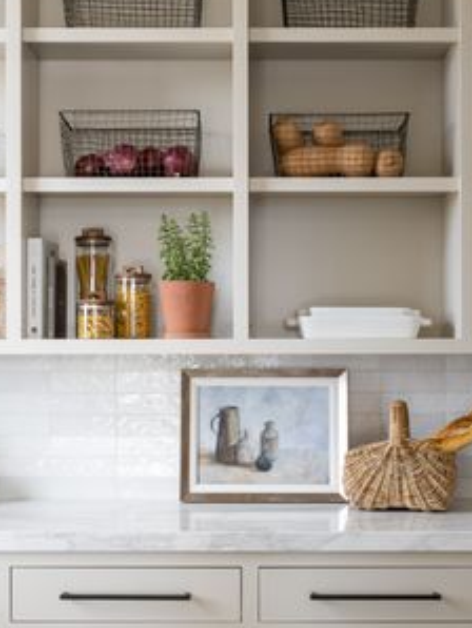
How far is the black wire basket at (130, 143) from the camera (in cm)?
313.5
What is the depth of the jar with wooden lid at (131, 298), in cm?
310.7
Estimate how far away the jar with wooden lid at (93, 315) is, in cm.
302.9
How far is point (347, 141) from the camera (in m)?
3.033
